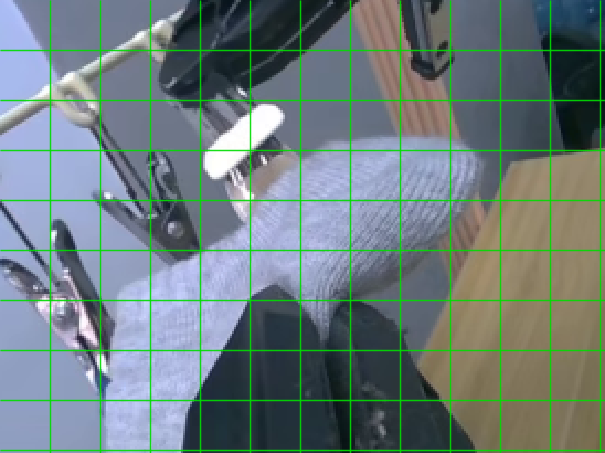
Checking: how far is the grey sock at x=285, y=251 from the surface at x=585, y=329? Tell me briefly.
It's about 15 in.

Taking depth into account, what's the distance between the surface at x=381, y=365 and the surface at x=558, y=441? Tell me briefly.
It comes to 13 in.

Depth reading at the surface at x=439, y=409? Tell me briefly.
It's roughly 3 in from the lens.

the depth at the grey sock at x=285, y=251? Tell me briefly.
I'd estimate 4 in.

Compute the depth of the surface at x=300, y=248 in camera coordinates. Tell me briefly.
It's roughly 4 in from the lens.

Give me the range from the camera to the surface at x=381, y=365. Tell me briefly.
Its depth is about 3 in.

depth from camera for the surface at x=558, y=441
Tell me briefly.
Depth: 14 in.

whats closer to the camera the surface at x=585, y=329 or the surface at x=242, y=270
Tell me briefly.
The closer one is the surface at x=242, y=270.

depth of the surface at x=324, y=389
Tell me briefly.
Close to 3 in.

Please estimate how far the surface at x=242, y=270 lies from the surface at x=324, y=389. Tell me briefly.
About 2 in.

